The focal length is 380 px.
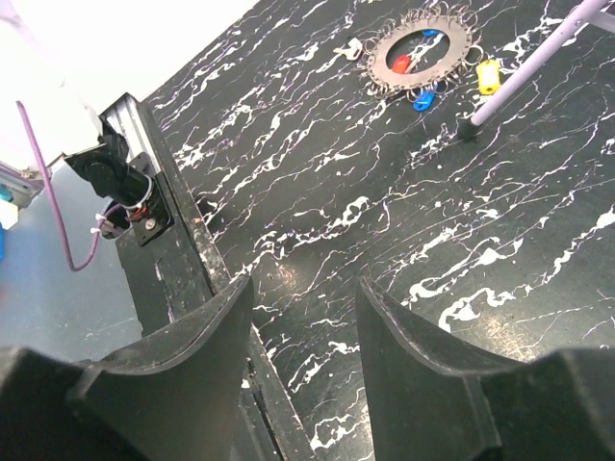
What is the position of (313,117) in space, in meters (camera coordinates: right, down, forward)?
(0.008, -0.165, 0.555)

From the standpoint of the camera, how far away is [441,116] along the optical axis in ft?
1.526

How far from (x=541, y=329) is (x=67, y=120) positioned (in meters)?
0.578

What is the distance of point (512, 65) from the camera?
0.453 meters

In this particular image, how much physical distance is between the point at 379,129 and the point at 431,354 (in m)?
0.457

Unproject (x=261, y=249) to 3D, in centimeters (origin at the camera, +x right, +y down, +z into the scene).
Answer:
(-6.1, 2.5, 49.5)

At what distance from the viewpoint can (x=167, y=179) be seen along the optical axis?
2.104ft

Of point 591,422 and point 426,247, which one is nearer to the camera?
point 591,422

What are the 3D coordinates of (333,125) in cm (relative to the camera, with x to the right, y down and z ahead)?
(3.6, -14.8, 53.3)

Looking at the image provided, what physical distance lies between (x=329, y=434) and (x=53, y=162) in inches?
32.30

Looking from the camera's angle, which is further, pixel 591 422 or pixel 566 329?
pixel 566 329

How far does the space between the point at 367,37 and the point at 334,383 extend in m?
0.499

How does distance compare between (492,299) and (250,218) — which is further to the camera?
(250,218)

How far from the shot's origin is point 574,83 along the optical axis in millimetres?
411

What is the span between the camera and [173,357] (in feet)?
0.229

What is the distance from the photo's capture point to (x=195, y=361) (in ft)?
0.243

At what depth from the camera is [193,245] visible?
557 millimetres

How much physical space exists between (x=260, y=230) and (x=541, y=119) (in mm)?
356

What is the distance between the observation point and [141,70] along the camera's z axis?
0.796 m

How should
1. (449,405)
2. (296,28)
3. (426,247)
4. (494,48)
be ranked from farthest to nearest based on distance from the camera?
(296,28)
(494,48)
(426,247)
(449,405)

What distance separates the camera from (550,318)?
1.083 feet

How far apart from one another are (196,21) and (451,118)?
58.0cm

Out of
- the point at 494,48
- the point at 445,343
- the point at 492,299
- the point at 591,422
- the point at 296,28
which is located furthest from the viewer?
the point at 296,28
